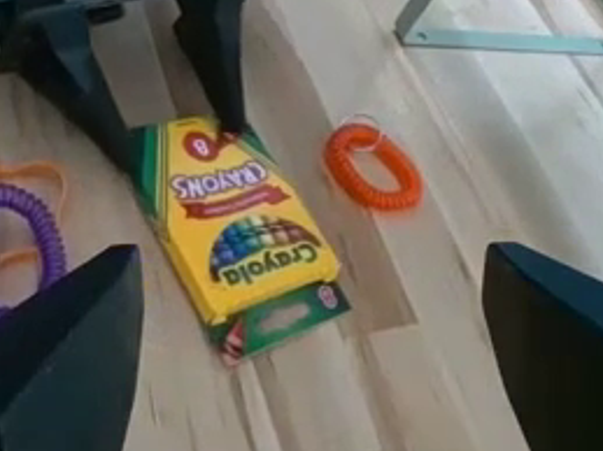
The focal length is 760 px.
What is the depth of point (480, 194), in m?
0.421
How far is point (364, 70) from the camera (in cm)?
45.1
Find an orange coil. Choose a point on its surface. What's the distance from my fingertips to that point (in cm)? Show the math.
Where the fingertips would meet: at (332, 264), depth ≈ 10.9 cm
Orange coil: at (359, 138), depth ≈ 40.4 cm
Forward = object depth - fingertip depth = 40.4 - 10.9 = 29.5 cm
Right of the fingertips ≈ 4.3 cm
Down from the fingertips ≈ -1.7 cm
Distance = √(forward² + right² + down²) = √(29.5² + 4.3² + (-1.7)²) = 29.9 cm
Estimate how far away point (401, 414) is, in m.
0.319
